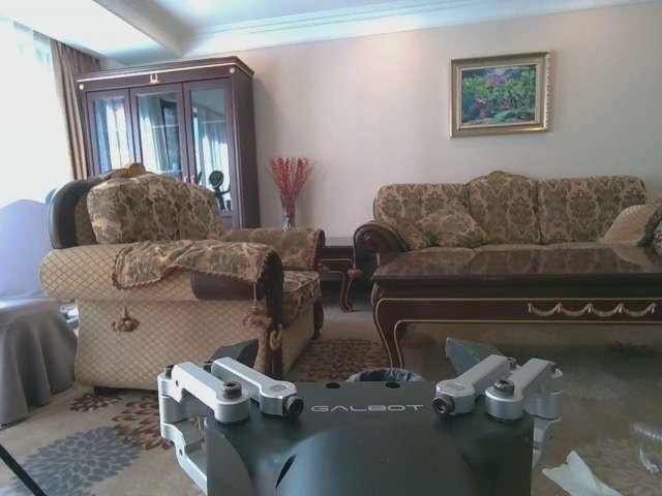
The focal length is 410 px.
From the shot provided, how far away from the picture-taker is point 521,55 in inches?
132.59

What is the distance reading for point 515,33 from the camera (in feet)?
11.101

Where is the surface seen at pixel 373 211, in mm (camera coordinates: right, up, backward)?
(340, 362, -3484)

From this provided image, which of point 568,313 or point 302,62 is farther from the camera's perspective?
point 302,62

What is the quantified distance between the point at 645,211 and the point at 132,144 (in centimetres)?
406.8

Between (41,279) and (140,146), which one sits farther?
(140,146)

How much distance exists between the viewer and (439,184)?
3.387 meters

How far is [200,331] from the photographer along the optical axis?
1673mm

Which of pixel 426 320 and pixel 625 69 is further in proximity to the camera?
pixel 625 69

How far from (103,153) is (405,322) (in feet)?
11.336

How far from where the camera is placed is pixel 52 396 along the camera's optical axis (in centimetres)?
179.9

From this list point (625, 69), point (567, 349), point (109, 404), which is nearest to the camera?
point (109, 404)

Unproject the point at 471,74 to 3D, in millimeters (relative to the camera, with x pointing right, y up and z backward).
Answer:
(1170, 1529, -3462)

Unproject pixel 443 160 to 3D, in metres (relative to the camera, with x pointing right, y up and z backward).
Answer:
(0.966, 0.824, -3.603)

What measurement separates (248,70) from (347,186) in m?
1.368

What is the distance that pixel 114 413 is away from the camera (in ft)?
5.335

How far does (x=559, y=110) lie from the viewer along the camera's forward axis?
3.390m

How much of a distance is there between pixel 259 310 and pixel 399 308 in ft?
1.953

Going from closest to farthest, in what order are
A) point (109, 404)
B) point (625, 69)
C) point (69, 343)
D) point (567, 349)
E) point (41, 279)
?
point (41, 279) → point (109, 404) → point (69, 343) → point (567, 349) → point (625, 69)

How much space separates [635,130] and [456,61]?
1561mm

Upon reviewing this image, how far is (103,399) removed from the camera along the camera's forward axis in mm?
1763

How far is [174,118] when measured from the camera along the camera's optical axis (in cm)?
361.0

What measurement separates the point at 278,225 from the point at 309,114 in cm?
107.3
